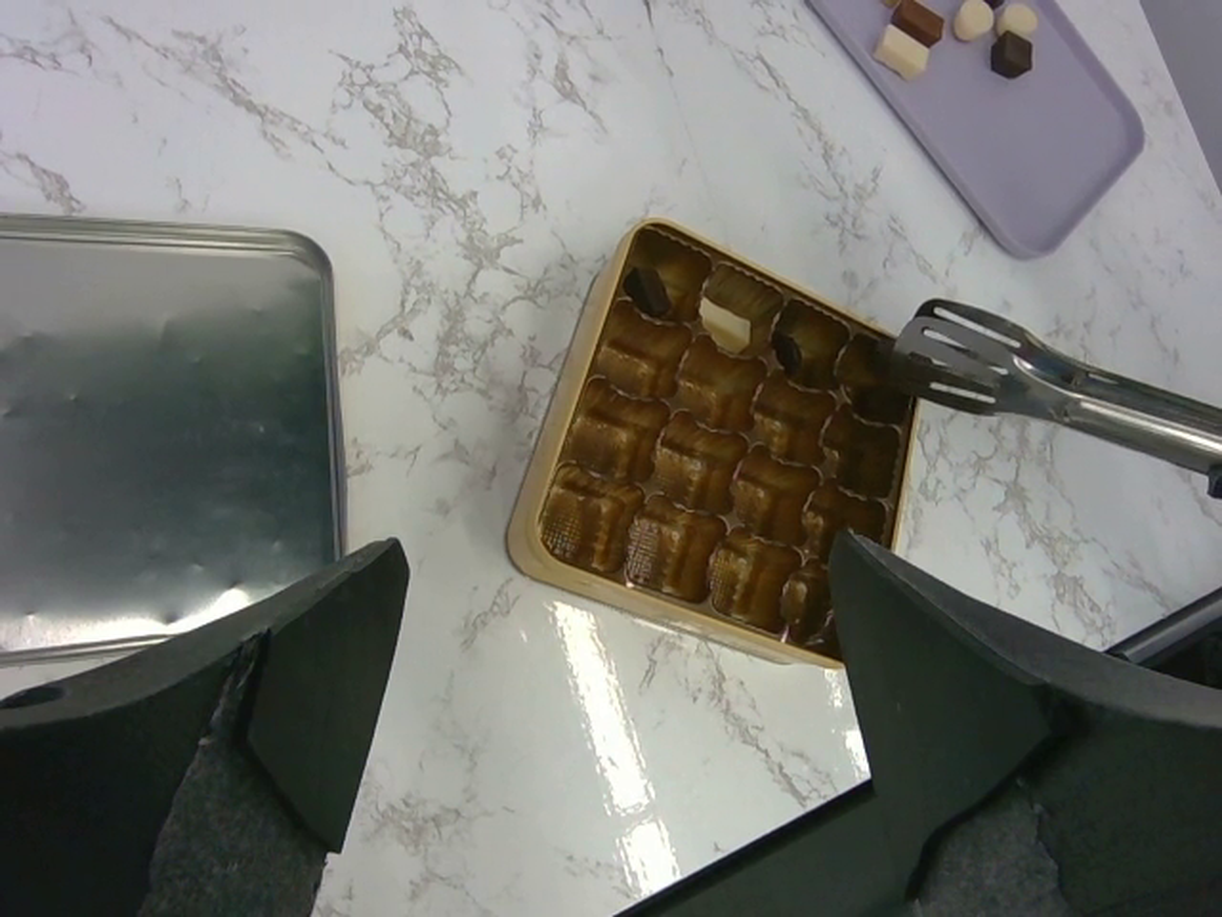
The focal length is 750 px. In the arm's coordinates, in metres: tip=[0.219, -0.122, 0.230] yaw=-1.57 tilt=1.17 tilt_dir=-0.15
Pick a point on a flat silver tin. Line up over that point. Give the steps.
Flat silver tin: pixel (163, 430)
Spot straight below the gripper: (461, 616)
Error right in the image ≈ -0.134 m
Error up in the image ≈ 0.076 m
Image right, in the arm's axes = (cos(yaw), sin(yaw)) = (cos(-1.57), sin(-1.57)) = (0.001, -1.000)
Image up, in the arm's axes = (-sin(yaw), cos(yaw)) = (1.000, 0.001)
Move = error right × image right + error up × image up = -0.134 × (0.001, -1.000) + 0.076 × (1.000, 0.001) = (0.076, 0.134) m
Target = tip + move = (0.219, -0.122) + (0.076, 0.134) = (0.295, 0.012) m
Length of the move = √(0.076² + 0.134²) = 0.154 m
Already lined up (within 0.02 m)? 0.154 ≥ 0.02, so no
